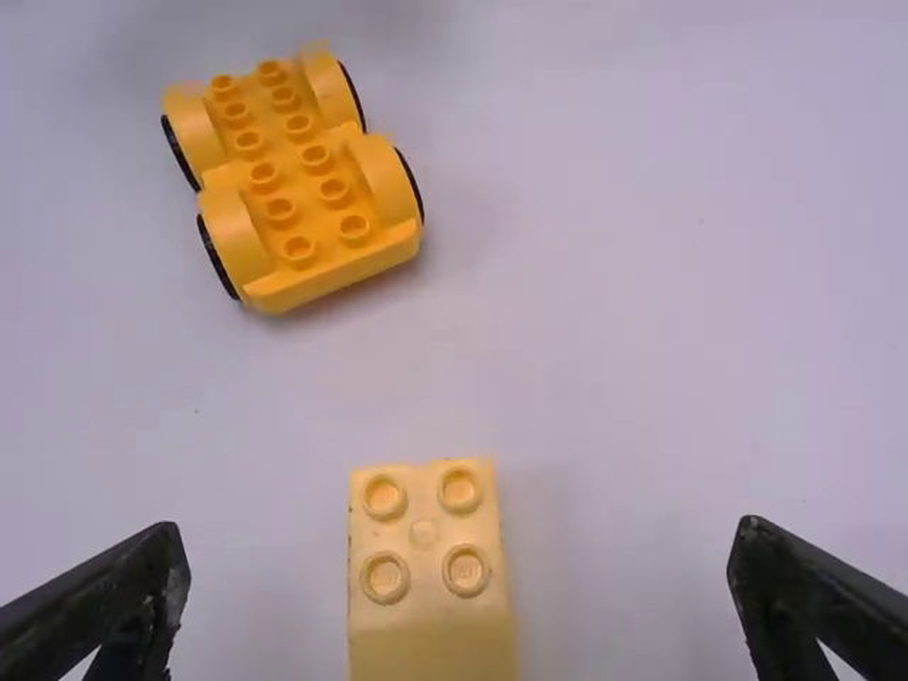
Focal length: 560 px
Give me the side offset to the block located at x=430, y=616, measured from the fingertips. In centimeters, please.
0.6 to the left

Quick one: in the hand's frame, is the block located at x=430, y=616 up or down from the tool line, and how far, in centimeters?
2.0 down

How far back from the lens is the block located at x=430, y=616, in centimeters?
10.6

